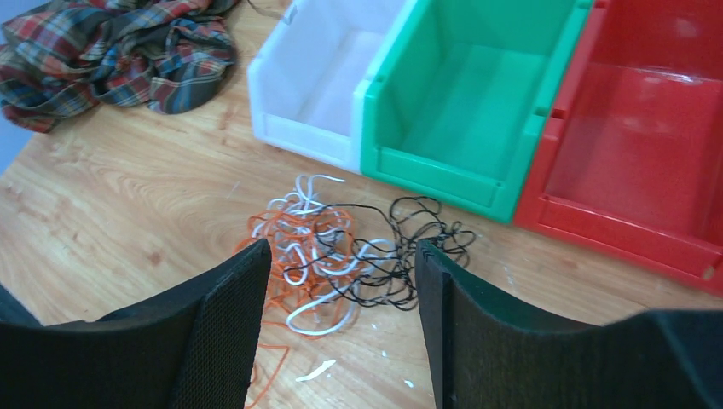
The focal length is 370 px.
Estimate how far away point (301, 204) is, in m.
0.29
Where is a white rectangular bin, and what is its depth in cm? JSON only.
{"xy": [322, 53], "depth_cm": 38.1}
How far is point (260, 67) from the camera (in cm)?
31.9
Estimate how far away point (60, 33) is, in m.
0.43
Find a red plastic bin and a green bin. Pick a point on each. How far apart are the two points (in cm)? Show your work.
Red plastic bin: at (623, 191), depth ≈ 26.1 cm
Green bin: at (460, 95), depth ≈ 33.3 cm
Gap in the image plane ≈ 13.2 cm
Depth gap = 33.3 − 26.1 = 7.2 cm
Total distance = √(gap in the image plane² + depth gap²) = √(13.2² + 7.2²) = 15.0 cm
